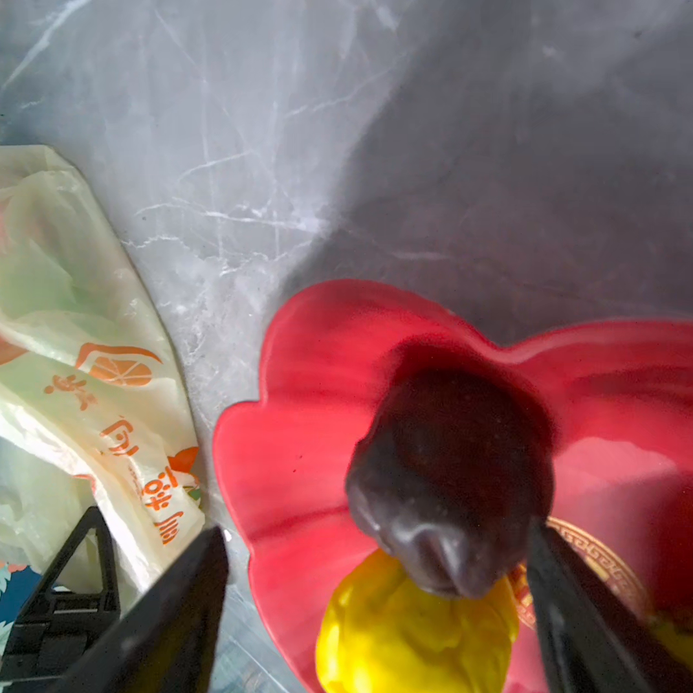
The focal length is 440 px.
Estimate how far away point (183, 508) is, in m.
0.297
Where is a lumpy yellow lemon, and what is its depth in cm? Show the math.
Pixel: (407, 645)
Edge pixels: (323, 619), (509, 661)
Apparent span = sqrt((509 - 323)**2 + (661 - 619)**2) = 191 px
Real span ~ 5.3 cm
Distance from the camera = focal length * real span / apparent span = 440 * 5.3 / 191 = 12.2 cm
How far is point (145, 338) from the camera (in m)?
0.276
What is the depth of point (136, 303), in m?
0.276
